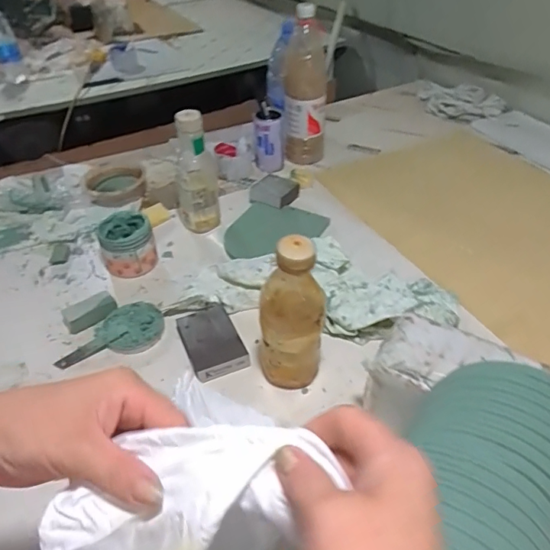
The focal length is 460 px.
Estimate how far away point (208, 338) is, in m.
0.604
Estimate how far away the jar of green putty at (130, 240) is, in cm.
73.8
